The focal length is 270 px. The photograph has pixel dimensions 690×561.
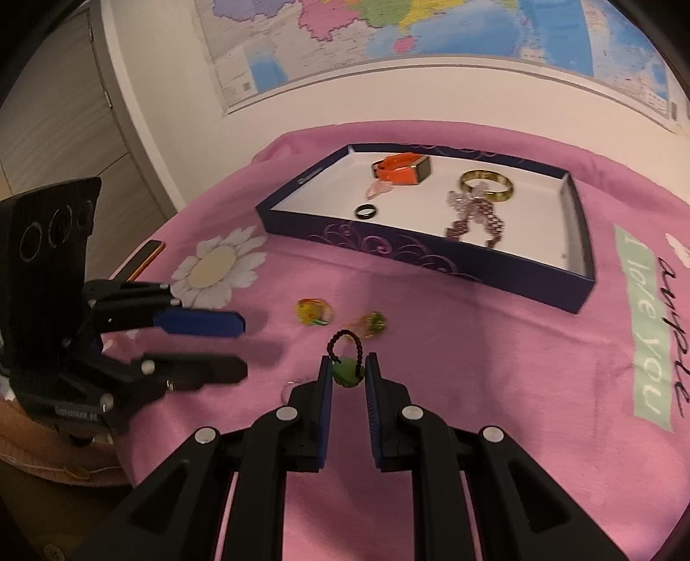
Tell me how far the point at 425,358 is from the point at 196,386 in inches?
4.70

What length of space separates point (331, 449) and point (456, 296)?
0.390ft

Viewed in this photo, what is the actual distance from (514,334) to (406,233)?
3.70 inches

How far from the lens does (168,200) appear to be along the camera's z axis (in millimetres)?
1061

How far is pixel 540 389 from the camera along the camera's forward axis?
0.11 m

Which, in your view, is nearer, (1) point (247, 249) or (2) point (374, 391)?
(2) point (374, 391)

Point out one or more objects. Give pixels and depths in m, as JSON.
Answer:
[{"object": "pink cloth", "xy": [474, 345], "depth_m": 0.136}, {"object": "phone", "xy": [146, 256], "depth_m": 0.321}]

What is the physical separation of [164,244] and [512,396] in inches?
18.00

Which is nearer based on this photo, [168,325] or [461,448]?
[461,448]

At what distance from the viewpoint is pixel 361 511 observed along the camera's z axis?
91 mm

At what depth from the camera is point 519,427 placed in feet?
0.32

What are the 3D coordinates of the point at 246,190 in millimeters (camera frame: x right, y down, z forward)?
(-164, -177, 388)

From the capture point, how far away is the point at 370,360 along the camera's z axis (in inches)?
4.40

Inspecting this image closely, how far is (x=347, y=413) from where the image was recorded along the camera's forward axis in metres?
0.13

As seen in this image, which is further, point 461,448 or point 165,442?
point 165,442

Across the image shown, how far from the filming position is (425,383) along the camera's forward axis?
0.424ft

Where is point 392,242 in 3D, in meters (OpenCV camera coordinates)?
(0.032, -0.040, 0.183)

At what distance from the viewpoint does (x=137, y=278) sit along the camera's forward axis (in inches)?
11.75
